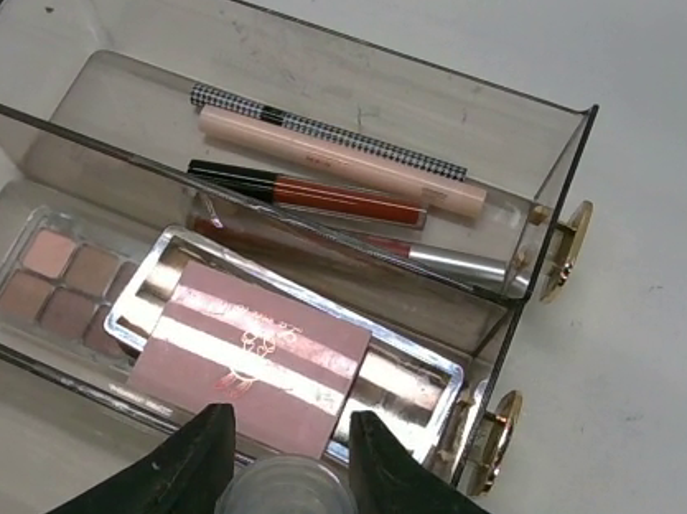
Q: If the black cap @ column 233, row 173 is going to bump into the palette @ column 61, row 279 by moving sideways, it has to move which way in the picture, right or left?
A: left
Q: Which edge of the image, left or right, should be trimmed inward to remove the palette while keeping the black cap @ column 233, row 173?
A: left
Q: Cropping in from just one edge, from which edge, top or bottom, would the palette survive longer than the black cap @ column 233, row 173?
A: top
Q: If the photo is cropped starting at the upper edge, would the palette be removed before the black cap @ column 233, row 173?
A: no
